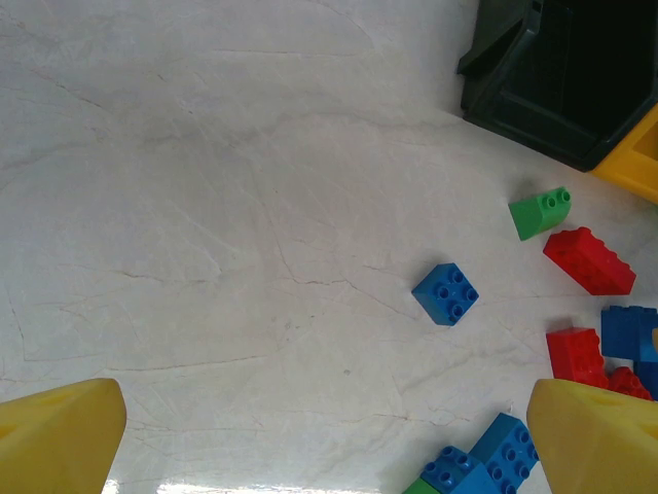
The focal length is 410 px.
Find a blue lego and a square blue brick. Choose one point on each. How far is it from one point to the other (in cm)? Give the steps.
Blue lego: at (444, 293), depth ≈ 27.4 cm
Square blue brick: at (627, 326), depth ≈ 32.4 cm
Offset in the image plane ≈ 16.8 cm
Depth offset = 32.4 - 27.4 = 5.0 cm
Total distance = sqrt(offset in the image plane^2 + depth offset^2) = sqrt(16.8^2 + 5.0^2) = 17.5 cm
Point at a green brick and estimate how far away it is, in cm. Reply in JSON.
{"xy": [538, 213], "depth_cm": 30.0}
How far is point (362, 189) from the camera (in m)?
0.285
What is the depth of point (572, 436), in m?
0.078
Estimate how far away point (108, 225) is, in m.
0.231
